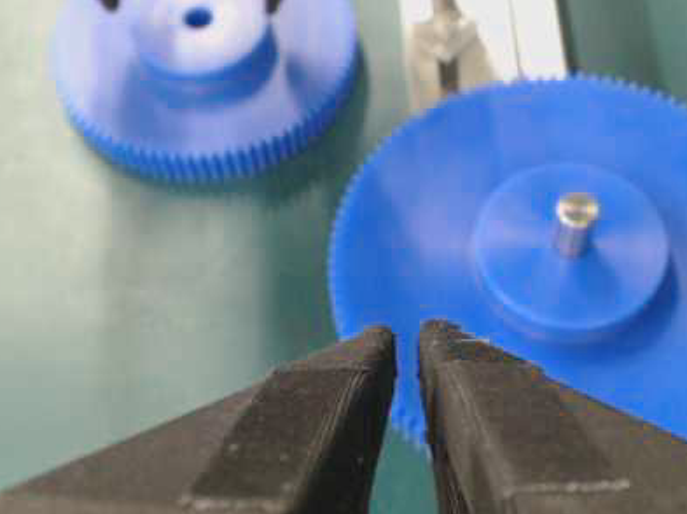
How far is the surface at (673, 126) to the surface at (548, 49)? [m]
~0.085 meters
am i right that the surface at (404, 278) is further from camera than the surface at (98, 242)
No
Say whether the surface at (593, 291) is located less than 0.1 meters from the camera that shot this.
No
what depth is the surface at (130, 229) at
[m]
~0.421 meters
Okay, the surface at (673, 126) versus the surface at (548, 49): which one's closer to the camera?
The surface at (673, 126)
